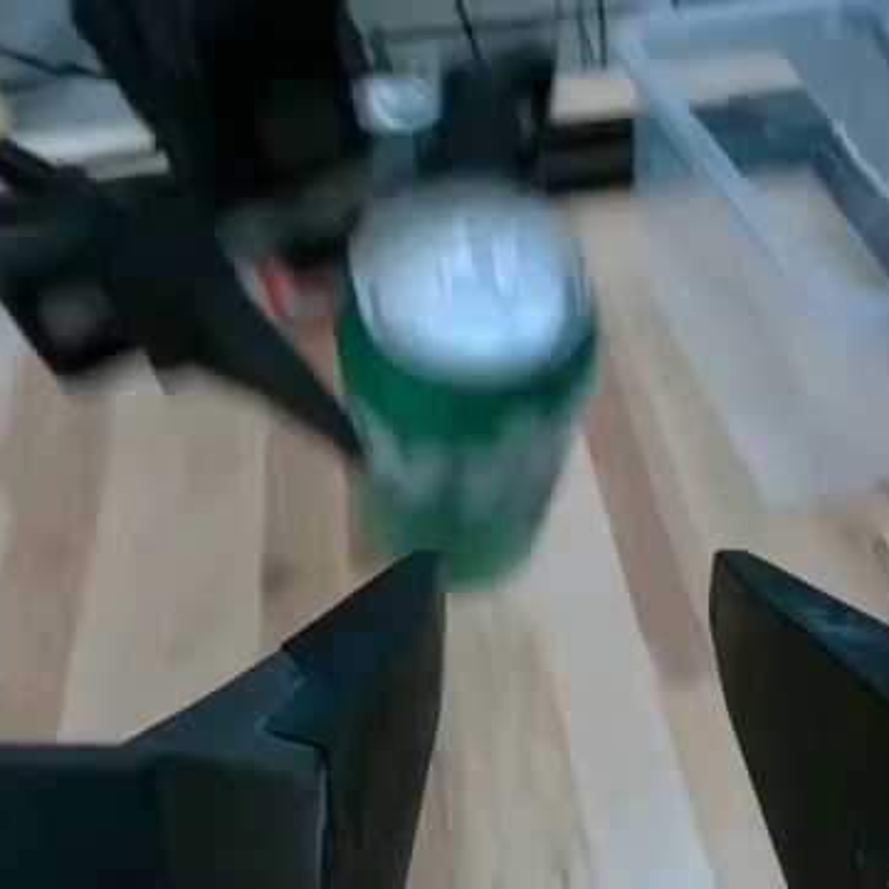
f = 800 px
EE-frame vertical error the green can near (467, 322) (cm): 1.8 up
fingers to the green can near (467, 322) forward along the approach axis (cm): 8.3
left or right from the jaws to the green can near (467, 322): left
